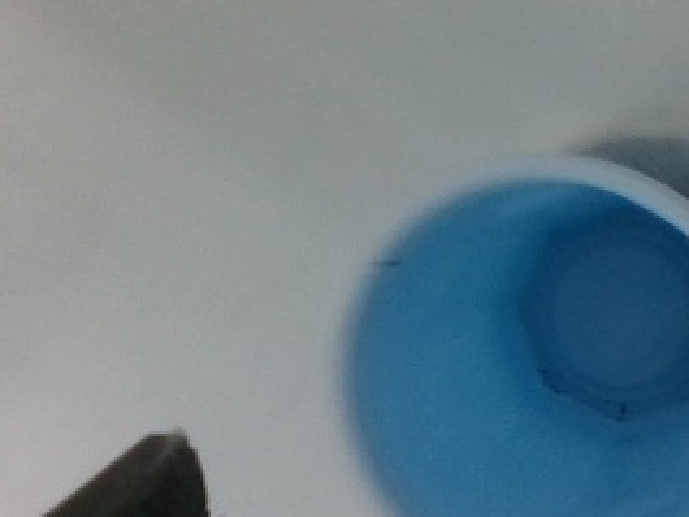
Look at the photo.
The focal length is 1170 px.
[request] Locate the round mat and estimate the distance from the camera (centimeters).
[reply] This image doesn't seem to have a round mat in it.
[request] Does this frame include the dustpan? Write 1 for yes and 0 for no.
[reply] 0
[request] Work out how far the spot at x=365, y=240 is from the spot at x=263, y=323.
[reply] approx 3.2 centimeters
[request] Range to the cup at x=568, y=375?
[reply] I'd say 25.1 centimeters.
